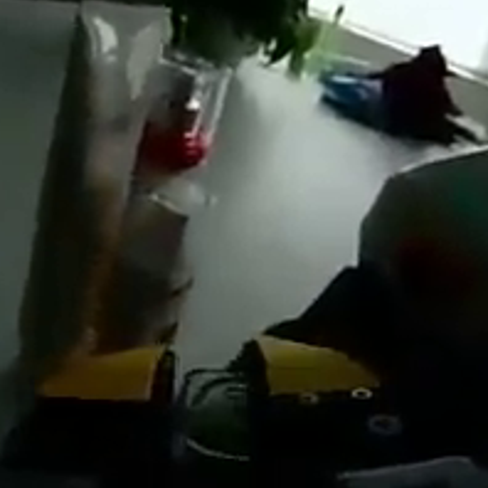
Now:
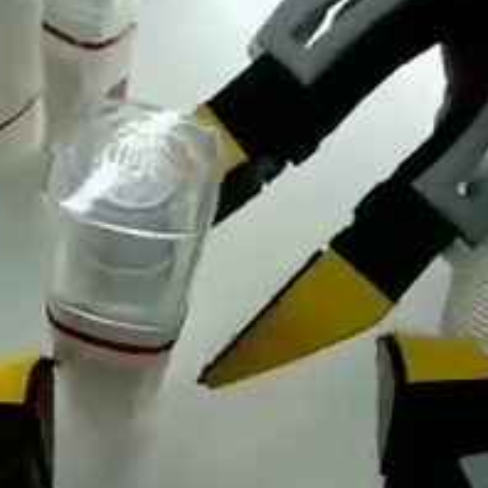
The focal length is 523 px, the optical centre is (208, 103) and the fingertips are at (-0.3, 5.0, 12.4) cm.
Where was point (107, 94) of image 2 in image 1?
[158, 334]
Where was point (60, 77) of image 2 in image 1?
[119, 310]
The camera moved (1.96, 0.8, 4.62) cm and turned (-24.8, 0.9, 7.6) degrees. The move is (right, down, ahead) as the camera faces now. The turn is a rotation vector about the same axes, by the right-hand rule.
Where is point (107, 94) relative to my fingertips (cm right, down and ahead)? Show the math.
Same point in image 1: (158, 334)
Lens distortion: significant, but it mostly cancels in the depth
Corrected for the turn = (158, 334) rotated by (24.8, -0.9, -7.6) degrees = (168, 99)
Shift in x = 168 - 107 = 61 px
Pixels from centre = 168 - 208 = -40 px
Depth = (focal length * move right - pixels from centre * move ahead) / shift = (523 * 1.96 - (-40) * 4.62) / 61 = (1025.08 - (-184.8)) / 61 = 1209.88 / 61 = 19.8 cm
Right of the camera = (x - centre x) * depth / focal length = (107 - 208) * 19.8 / 523 = -3.8 cm
Down from the camera = (y - centre y) * depth / focal length = (94 - 103) * 19.8 / 523 = -0.3 cm
From the fingertips = (right, down, depth) - fingertips = (-3.8, -0.3, 19.8) - (-0.3, 5.0, 12.4) = (-3.5, -5.3, 7.4) cm
If I closed now, would that point be between the fingertips? no
